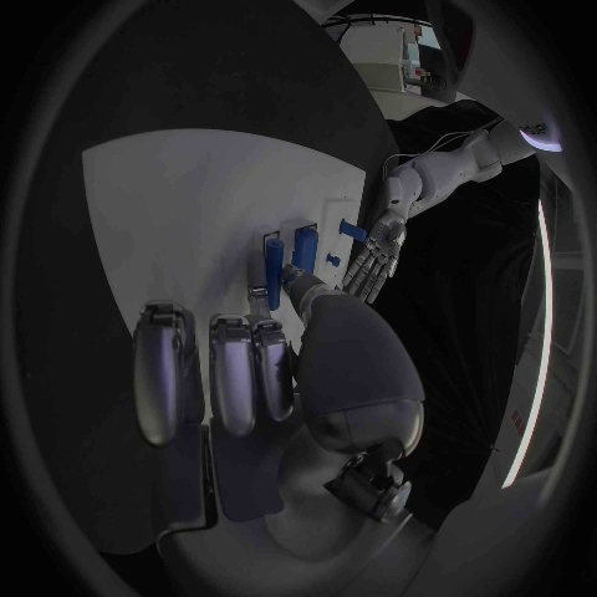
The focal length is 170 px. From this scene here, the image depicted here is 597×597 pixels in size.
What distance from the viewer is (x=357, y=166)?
10.69 inches

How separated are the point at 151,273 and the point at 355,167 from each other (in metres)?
0.327

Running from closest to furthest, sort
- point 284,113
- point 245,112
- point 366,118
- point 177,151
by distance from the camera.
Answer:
point 177,151 → point 245,112 → point 284,113 → point 366,118

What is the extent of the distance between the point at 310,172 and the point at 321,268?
131 millimetres

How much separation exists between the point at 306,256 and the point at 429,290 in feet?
2.697

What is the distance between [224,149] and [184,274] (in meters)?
0.080

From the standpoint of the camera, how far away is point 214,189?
105mm

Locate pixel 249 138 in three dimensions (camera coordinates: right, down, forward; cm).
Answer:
(-3.6, -10.2, 10.9)

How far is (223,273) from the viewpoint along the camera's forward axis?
0.140 metres

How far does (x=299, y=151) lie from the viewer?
15.4cm

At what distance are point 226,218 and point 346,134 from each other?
222 millimetres

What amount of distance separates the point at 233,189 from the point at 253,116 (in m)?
0.053

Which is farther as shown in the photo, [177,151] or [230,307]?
[230,307]

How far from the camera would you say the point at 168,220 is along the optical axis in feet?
0.285

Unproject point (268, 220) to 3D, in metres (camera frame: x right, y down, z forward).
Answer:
(-0.026, -0.061, 0.158)

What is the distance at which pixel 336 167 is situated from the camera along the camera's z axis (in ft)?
0.718

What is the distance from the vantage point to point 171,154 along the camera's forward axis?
0.234ft

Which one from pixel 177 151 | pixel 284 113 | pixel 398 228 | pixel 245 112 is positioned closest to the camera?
pixel 177 151

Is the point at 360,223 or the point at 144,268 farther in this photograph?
the point at 360,223

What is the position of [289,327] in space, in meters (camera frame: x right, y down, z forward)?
(-0.008, 0.039, 0.271)

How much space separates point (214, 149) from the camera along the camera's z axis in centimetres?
9.2

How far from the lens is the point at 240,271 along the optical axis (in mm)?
155

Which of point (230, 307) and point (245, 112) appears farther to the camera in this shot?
point (230, 307)
